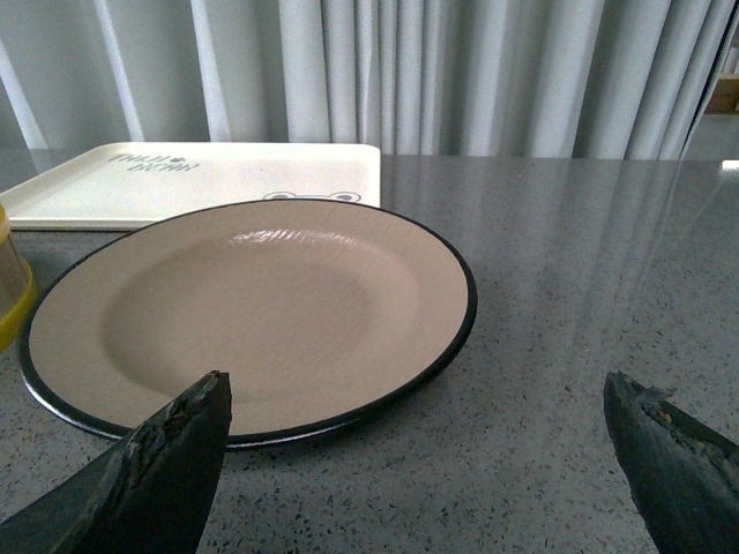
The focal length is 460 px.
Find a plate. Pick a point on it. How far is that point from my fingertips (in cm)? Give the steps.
Where the fingertips would meet: pixel (405, 385), depth ≈ 10.0 cm
Plate: pixel (329, 305), depth ≈ 29.1 cm
Forward = object depth - fingertip depth = 29.1 - 10.0 = 19.1 cm
Right of the fingertips ≈ -3.3 cm
Down from the fingertips ≈ -0.8 cm
Distance = sqrt(forward^2 + right^2 + down^2) = sqrt(19.1^2 + (-3.3)^2 + (-0.8)^2) = 19.4 cm
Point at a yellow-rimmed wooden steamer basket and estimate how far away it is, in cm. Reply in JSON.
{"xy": [19, 291], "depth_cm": 29.4}
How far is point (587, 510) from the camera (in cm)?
18.5
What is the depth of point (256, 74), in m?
0.63
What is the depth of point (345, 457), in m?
0.21
